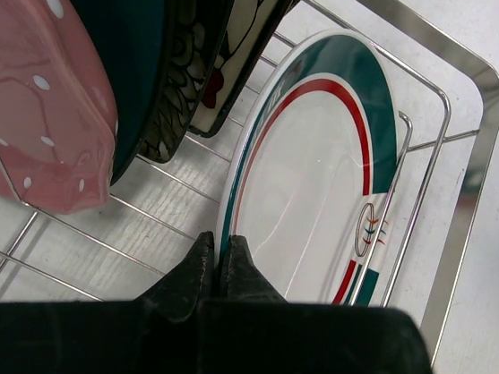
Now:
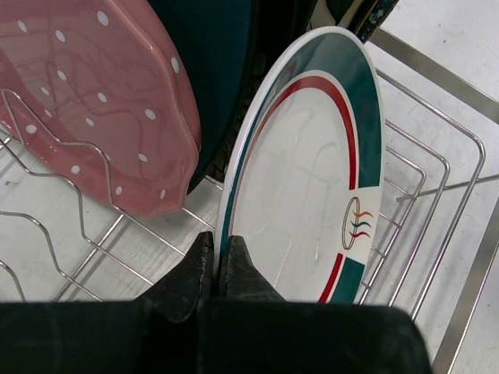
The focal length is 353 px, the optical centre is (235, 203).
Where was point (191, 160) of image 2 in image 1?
[105, 142]
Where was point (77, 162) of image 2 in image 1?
out of view
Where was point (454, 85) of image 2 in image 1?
[420, 27]
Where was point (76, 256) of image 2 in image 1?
out of view
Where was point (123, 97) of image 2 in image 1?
out of view
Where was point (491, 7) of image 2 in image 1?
out of view
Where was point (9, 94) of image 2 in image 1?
out of view
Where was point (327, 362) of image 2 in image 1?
on the gripper
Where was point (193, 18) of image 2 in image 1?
out of view
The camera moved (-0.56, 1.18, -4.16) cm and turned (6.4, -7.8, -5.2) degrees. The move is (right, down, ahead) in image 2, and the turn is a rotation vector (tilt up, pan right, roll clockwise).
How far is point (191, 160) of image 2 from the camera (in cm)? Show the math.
Same point in image 1: (105, 142)
Lens distortion: small
Without the rotation = (105, 142) rotated by (-6.4, 7.8, 5.2) degrees = (163, 175)
Disparity in x = 163 - 191 = -28 px
Pixels from centre = 163 - 235 = -72 px
Depth = (focal length * move right - pixels from centre * move ahead) / disparity = (353 * (-0.56) - (-72) * (-4.16)) / (-28) = (-197.68 - 299.52) / (-28) = -497.2 / (-28) = 17.8 cm
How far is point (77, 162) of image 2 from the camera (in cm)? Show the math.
Same point in image 1: out of view, so can't triangulate
Depth by eye ≈ 27.2 cm
